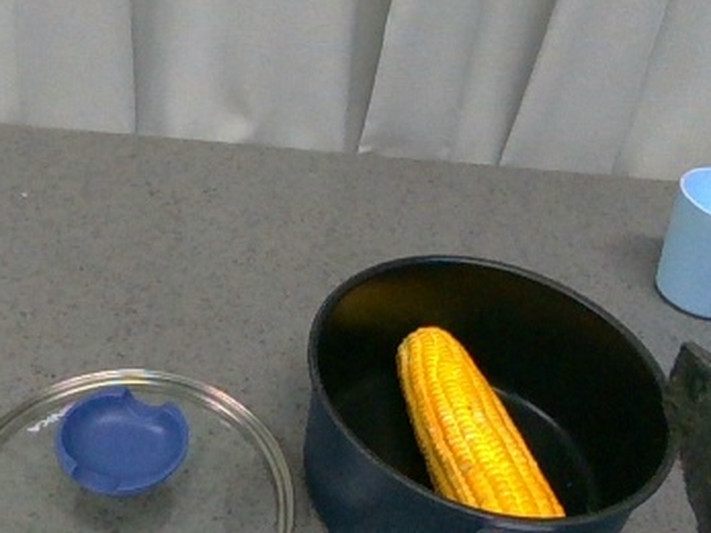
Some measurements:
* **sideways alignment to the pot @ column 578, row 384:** Right by 0.17 m.
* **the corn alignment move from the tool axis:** Right by 0.10 m, down by 0.21 m.
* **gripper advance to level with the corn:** 0.18 m.
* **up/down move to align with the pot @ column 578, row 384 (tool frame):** Down by 0.23 m.
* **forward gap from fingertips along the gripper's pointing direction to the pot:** 0.25 m.
